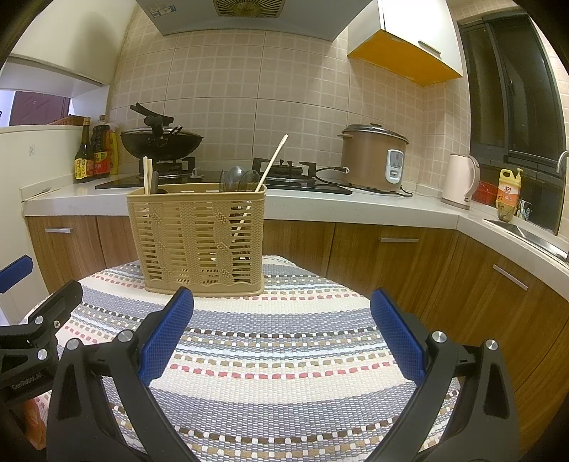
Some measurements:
Question: In this image, which is closer: the spot at pixel column 203, row 126 or the spot at pixel column 256, row 370? Reply in plain English.
Answer: Weighing the spot at pixel column 203, row 126 against the spot at pixel column 256, row 370 for camera distance, the nearer is the spot at pixel column 256, row 370.

Question: How far does the camera sit from the spot at pixel column 323, row 85? In cm, please. Reply in plain English.
Answer: The spot at pixel column 323, row 85 lies at roughly 89.7cm from the camera.

Question: What's the 3D distance the spot at pixel column 256, row 370 to the spot at pixel column 203, row 126? In cm, please. Reply in plain English.
Answer: A string stretched from the spot at pixel column 256, row 370 to the spot at pixel column 203, row 126 would measure 100.8cm.

Question: How distant is the spot at pixel column 176, row 107 from the spot at pixel column 254, row 68? In cm, please. Reply in plain English.
Answer: distance from the spot at pixel column 254, row 68 to the spot at pixel column 176, row 107 is roughly 41.3cm

Question: Check whether the distance from the camera to the spot at pixel column 176, row 107 exceeds 200cm. (Y/N)
Answer: N

Question: Tell me the distance between the camera and the spot at pixel column 108, row 140. In cm, please. Reply in plain English.
Answer: The distance from the camera to the spot at pixel column 108, row 140 is 71.9cm.

Question: I want to know how far the spot at pixel column 254, row 68 is from the camera. In cm, please. Reply in plain English.
Answer: The spot at pixel column 254, row 68 is at a depth of 82.5cm.

Question: Depth to the spot at pixel column 339, row 181, please. In cm, please. Reply in plain English.
Answer: Looking through the camera, the spot at pixel column 339, row 181 is about 88.5cm away.

